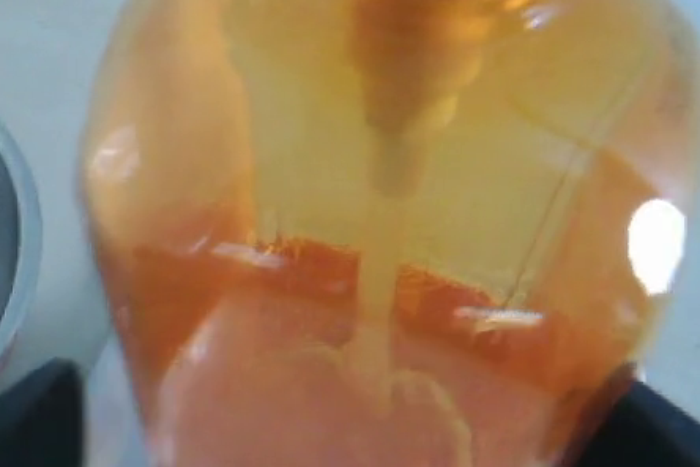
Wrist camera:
TCP to the bottle @ (x=391, y=160) along tool axis: 269 mm
the bottle @ (x=391, y=160) offset from gripper (L/R): Right: 33 mm
